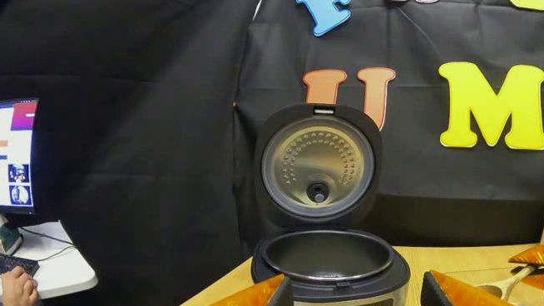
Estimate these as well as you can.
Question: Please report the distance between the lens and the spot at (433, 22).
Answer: 0.620 m

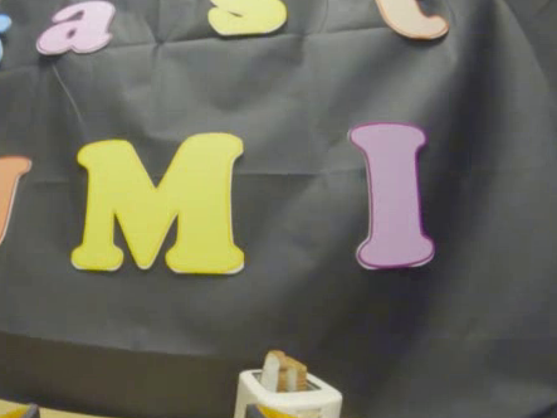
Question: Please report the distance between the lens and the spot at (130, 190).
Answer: 0.814 m

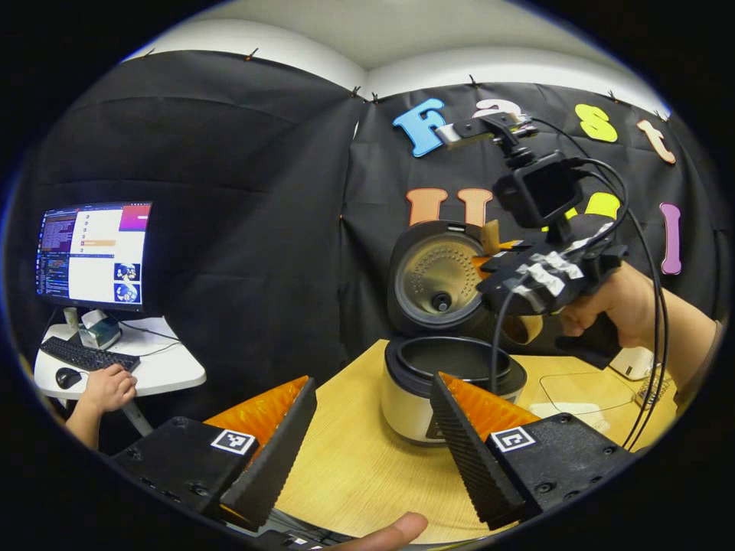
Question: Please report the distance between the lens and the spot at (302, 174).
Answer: 0.845 m

